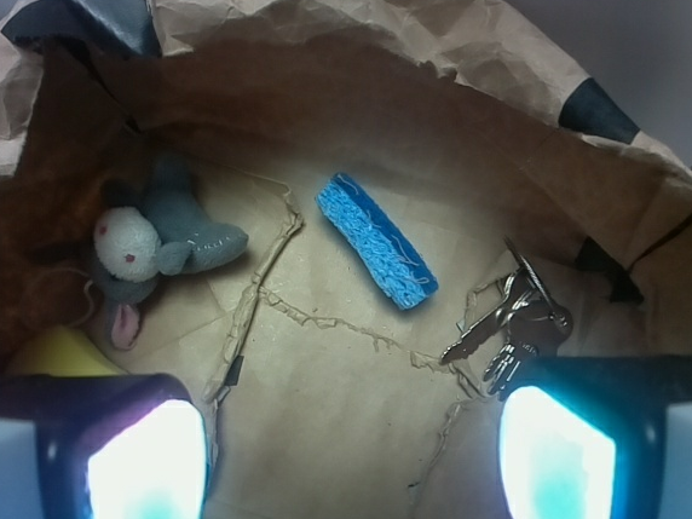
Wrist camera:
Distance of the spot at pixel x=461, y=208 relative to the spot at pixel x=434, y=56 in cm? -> 9.5 centimeters
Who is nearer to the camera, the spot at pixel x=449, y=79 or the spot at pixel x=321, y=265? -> the spot at pixel x=449, y=79
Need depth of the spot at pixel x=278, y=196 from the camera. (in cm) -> 20.0 centimeters
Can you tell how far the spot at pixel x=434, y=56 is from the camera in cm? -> 12.2 centimeters
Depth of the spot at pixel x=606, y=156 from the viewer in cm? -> 11.2 centimeters
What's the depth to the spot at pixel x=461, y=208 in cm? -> 20.4 centimeters
